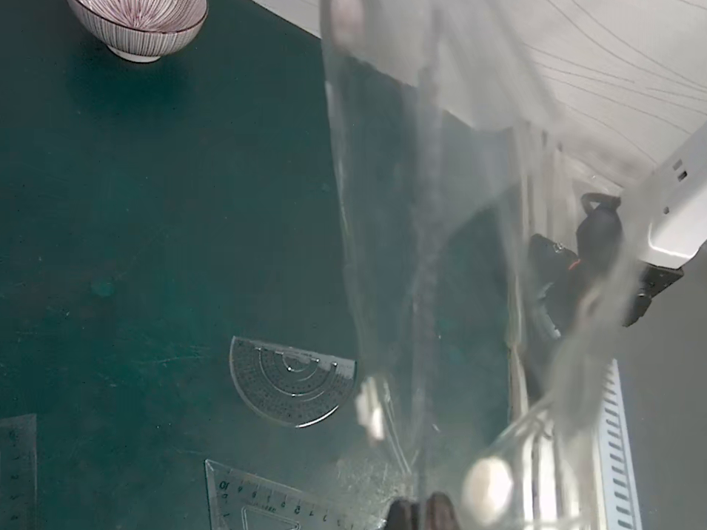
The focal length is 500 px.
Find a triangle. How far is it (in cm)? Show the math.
Location: (263, 528)
Edge pixels: (243, 527), (298, 523)
Size in the image = √((298 − 243)² + (527 − 523)²) = 55 px
True size ≈ 3.3 cm
Distance = focal length × true size ÷ size in the image = 500 × 3.3 ÷ 55 = 30.0 cm
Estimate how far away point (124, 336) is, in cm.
33.4
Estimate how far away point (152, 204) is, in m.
0.392
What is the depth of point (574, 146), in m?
0.742
